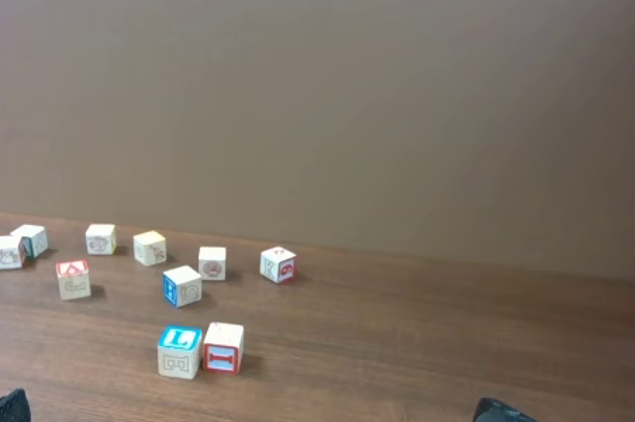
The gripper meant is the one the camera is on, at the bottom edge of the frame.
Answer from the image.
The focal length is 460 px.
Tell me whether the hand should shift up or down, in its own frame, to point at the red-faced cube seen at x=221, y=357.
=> down
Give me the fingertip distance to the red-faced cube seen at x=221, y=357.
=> 29.1 centimeters
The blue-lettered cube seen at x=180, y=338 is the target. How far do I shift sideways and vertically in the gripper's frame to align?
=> left by 5.9 centimeters, down by 15.1 centimeters
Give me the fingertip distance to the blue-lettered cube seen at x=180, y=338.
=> 29.2 centimeters
